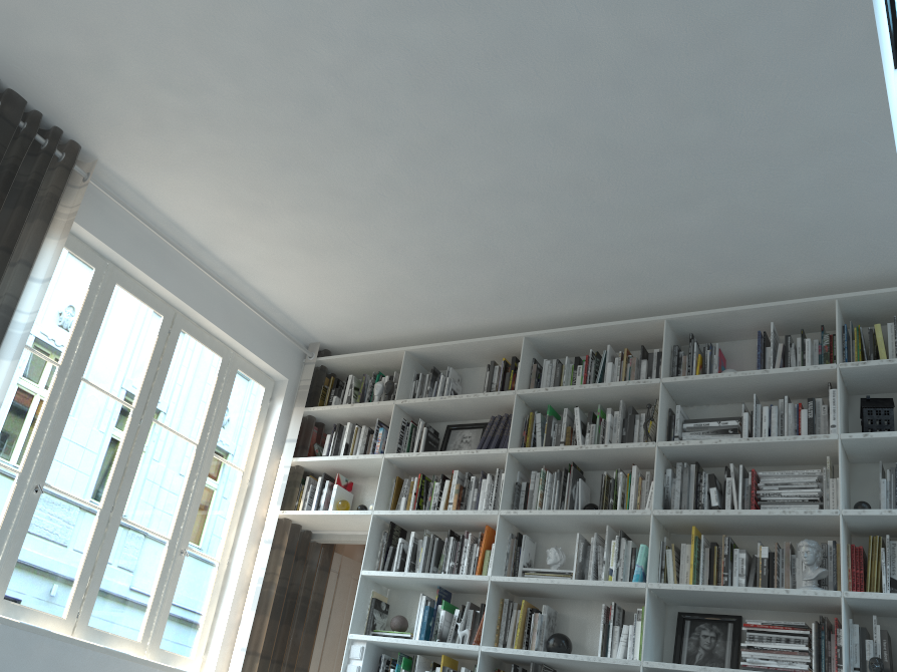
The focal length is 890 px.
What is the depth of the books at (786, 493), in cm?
429.3
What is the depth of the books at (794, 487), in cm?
431.1
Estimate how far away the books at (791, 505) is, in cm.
426.9
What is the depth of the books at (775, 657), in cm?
401.7
